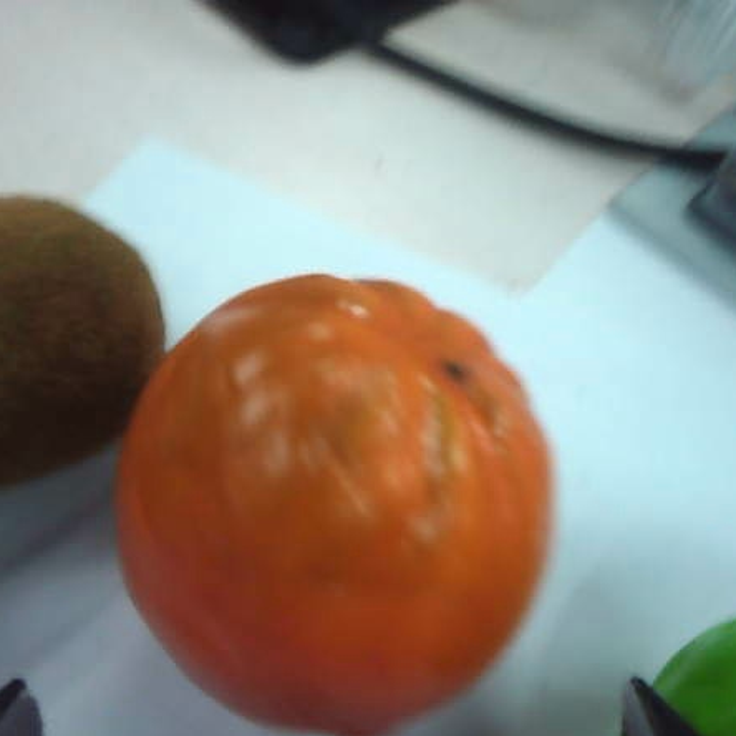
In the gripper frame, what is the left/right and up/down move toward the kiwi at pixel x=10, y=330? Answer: Left: 60 millimetres, up: 22 millimetres.
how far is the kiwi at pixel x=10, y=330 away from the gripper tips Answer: 85 millimetres.
